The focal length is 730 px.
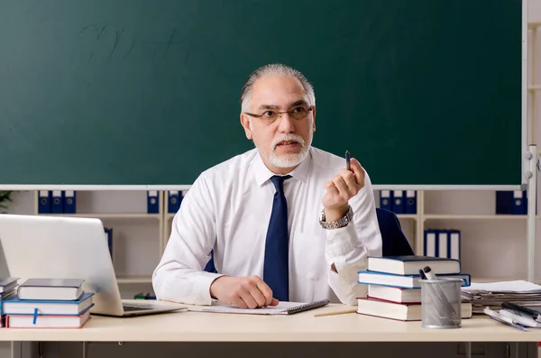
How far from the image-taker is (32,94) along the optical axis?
3490 mm

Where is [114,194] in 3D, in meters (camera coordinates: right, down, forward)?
(-1.22, 0.12, 5.71)

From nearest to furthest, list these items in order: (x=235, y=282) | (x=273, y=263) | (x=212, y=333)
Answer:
(x=212, y=333) → (x=235, y=282) → (x=273, y=263)

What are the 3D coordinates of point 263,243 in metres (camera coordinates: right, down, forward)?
(-0.02, 0.21, 2.42)

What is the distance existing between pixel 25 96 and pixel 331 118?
4.79ft

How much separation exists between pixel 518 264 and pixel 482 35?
2.85 meters

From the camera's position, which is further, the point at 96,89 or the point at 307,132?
the point at 96,89

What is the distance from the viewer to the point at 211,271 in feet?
7.91

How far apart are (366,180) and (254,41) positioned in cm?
134

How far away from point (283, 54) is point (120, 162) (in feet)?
3.07

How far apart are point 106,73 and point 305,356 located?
2189 mm

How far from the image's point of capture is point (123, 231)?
5.77 metres

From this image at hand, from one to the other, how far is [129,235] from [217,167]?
11.2 feet

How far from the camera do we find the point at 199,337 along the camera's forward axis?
1494mm

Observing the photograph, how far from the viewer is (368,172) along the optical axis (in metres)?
3.56

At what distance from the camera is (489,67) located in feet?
11.6

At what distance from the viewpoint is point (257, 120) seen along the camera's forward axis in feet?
7.89

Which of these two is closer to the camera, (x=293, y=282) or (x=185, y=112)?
(x=293, y=282)

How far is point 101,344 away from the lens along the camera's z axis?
1756mm

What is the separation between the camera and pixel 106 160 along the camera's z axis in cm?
350

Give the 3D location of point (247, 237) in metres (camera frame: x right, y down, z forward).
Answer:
(-0.08, 0.19, 2.43)

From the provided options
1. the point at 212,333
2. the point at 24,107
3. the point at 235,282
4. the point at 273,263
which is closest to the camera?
the point at 212,333

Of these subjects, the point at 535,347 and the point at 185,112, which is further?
the point at 185,112
